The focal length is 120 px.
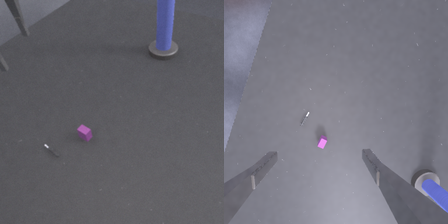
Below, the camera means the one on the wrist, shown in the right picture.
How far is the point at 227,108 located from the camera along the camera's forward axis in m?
1.032

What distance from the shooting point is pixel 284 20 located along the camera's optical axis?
0.962 feet

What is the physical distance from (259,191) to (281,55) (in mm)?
418

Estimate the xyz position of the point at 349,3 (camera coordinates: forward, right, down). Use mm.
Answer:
(306, 34, -281)

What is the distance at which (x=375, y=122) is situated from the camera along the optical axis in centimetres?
37.0

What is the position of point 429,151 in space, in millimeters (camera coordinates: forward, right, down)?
(411, 314, 132)

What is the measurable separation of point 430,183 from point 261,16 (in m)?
1.494

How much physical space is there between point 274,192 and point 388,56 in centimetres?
54.4

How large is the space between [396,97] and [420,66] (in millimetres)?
112

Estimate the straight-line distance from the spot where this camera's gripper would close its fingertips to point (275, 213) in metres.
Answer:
0.438

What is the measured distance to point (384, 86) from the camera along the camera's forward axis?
0.354 m

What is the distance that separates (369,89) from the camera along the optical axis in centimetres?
35.0

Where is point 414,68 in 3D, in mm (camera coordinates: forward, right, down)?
(356, 230, -128)

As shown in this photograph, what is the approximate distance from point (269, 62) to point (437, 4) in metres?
0.483

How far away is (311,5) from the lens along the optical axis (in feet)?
0.968

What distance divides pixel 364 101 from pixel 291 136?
24.2cm

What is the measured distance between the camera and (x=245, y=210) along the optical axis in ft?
1.199

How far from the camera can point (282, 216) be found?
1.262 feet

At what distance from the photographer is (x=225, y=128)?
105.9 centimetres
